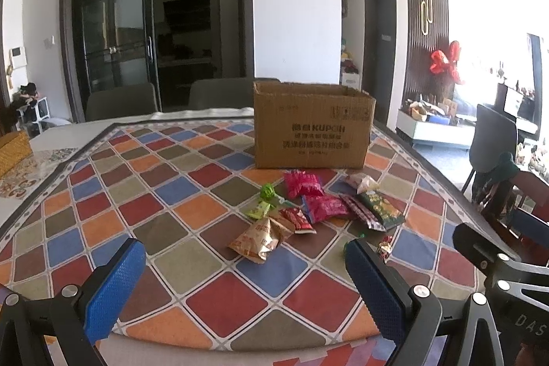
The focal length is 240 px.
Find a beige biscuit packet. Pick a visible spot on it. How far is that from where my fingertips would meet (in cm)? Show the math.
Where the fingertips would meet: pixel (244, 234), depth ~ 13.1 cm
Beige biscuit packet: pixel (266, 233), depth ~ 27.9 cm
Ahead = object depth - fingertip depth = 27.9 - 13.1 = 14.8 cm
Right of the fingertips ~ 2.6 cm
Down from the fingertips ~ 3.8 cm
Distance = sqrt(ahead**2 + right**2 + down**2) = sqrt(14.8**2 + 2.6**2 + 3.8**2) = 15.5 cm
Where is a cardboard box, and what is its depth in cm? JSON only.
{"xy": [305, 124], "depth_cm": 42.6}
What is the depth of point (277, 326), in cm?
20.4
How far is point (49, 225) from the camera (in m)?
0.33
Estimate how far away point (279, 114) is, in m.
0.42
